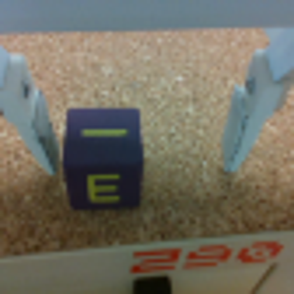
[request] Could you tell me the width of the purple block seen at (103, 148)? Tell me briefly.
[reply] Side to side, the width of the purple block seen at (103, 148) is about 33mm.
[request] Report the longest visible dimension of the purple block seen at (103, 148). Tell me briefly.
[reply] Physically, the purple block seen at (103, 148) is about 46mm in length.
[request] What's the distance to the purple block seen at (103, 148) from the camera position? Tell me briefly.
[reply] In camera coordinates, the purple block seen at (103, 148) has a depth of 159mm.
